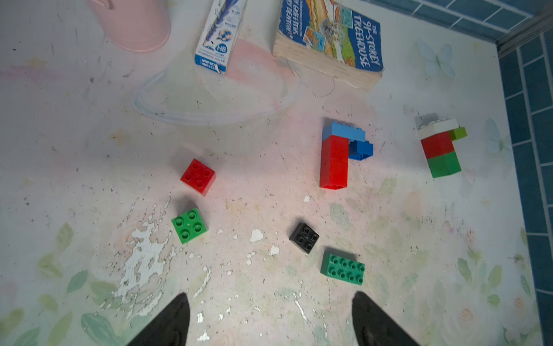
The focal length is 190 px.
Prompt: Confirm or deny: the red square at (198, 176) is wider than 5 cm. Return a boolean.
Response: False

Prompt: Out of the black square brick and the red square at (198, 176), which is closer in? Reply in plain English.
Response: The red square, I think.

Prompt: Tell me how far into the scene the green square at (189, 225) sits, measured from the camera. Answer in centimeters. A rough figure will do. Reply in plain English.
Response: It's about 24 cm away.

